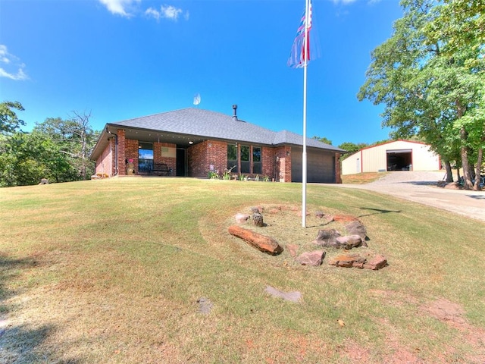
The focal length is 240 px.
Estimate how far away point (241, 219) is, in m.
5.541
